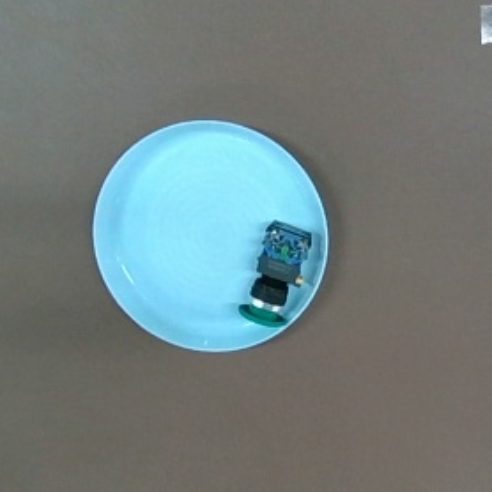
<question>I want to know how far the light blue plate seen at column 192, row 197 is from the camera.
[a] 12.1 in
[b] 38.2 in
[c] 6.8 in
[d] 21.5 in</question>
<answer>d</answer>
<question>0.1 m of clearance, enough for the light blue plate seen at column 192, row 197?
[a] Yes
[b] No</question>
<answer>b</answer>
